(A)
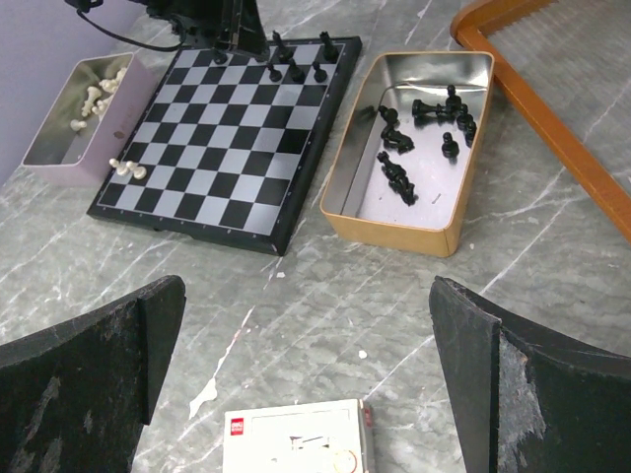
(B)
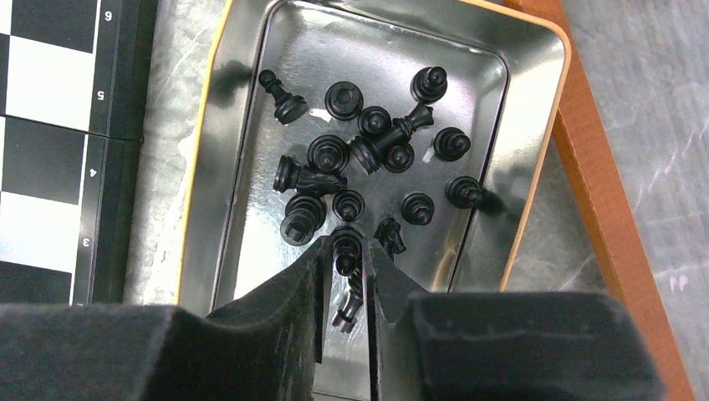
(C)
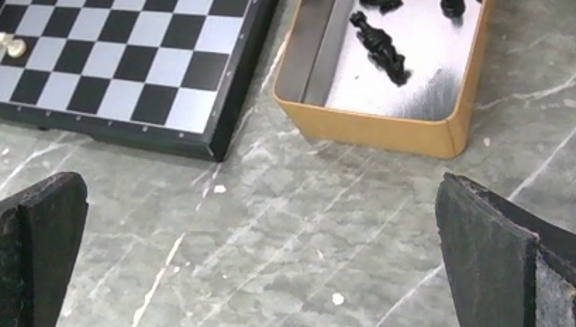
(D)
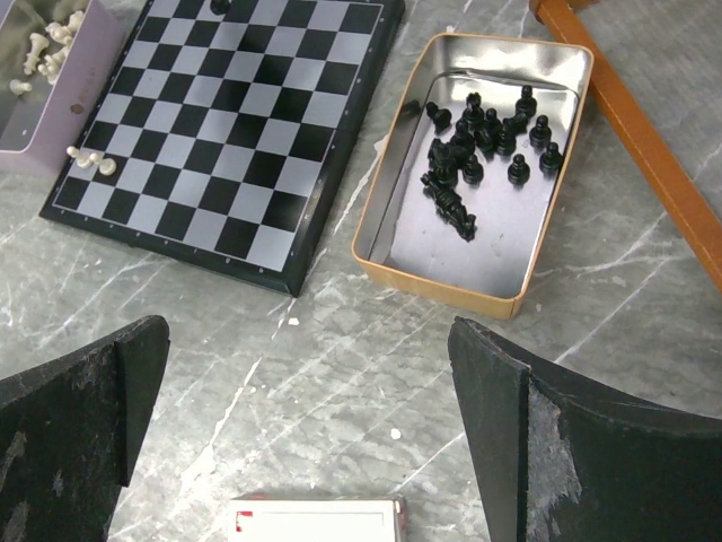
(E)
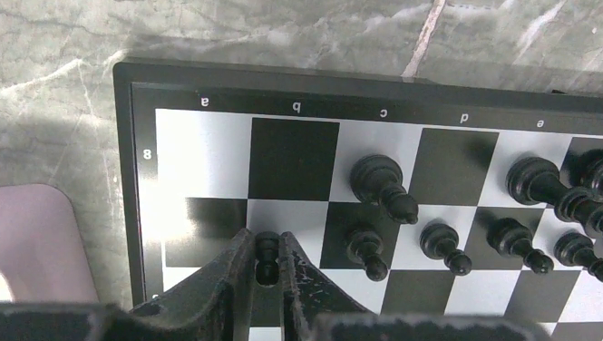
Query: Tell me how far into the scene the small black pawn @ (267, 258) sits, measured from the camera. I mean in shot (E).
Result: Around 14.6 cm.
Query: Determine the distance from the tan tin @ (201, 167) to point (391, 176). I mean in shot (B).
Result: roughly 8.5 cm
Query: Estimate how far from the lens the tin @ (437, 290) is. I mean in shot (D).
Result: That's 33.1 cm.
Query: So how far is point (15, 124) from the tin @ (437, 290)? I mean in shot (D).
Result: Looks like 50.6 cm.
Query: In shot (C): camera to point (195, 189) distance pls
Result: Somewhere near 43.1 cm.
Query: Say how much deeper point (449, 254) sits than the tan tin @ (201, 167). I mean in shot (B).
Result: Close to 5.4 cm.
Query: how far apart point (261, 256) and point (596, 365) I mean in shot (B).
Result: Straight line: 16.6 cm.
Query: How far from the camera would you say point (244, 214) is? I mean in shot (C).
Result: Roughly 41.1 cm from the viewpoint.
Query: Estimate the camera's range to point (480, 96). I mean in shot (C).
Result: The depth is 38.7 cm.
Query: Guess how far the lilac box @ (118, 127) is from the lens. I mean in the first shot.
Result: Depth: 57.3 cm.
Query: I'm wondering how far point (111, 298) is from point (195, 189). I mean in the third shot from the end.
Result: I get 9.1 cm.
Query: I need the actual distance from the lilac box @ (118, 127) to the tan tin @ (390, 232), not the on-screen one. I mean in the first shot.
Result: ~41.6 cm
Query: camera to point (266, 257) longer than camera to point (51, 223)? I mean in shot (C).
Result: yes
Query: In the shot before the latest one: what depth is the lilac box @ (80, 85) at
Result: Roughly 47.8 cm from the viewpoint.
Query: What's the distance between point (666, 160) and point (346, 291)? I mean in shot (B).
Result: About 17.5 cm, straight-line.
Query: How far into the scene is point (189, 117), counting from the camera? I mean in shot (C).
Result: About 43.5 cm.
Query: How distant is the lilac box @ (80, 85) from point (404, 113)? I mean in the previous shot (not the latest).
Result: Estimated: 34.6 cm.
